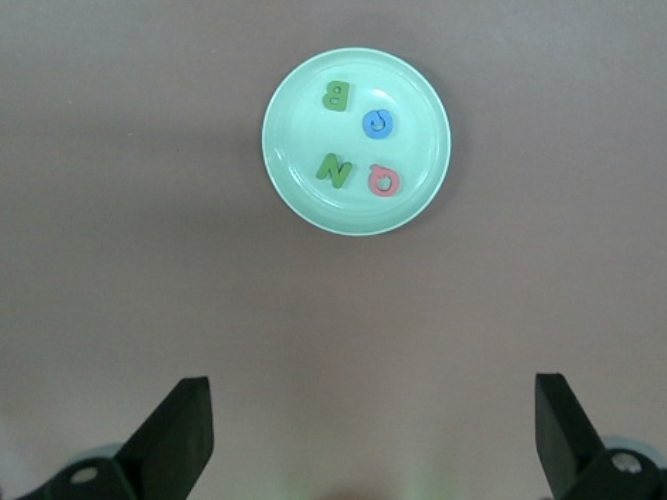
the mint green plate camera depth:
594 mm
the mint green plate span across:
197 mm
